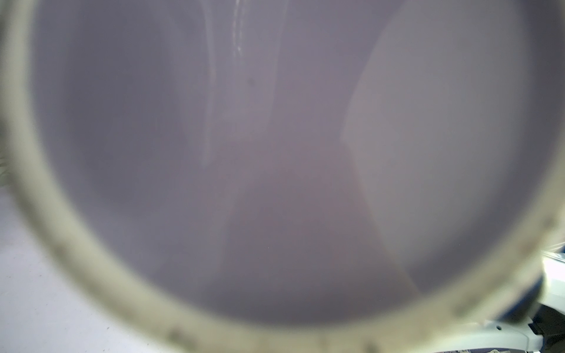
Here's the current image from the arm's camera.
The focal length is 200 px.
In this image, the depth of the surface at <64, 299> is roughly 173 millimeters.
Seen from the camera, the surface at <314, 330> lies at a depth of 123 millimeters.
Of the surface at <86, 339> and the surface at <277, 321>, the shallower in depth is the surface at <277, 321>.
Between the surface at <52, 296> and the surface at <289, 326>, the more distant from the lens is the surface at <52, 296>.
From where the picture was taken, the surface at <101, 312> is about 188 millimeters away.
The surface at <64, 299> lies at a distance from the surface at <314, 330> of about 217 millimeters.
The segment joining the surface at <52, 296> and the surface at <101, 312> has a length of 40 millimeters.
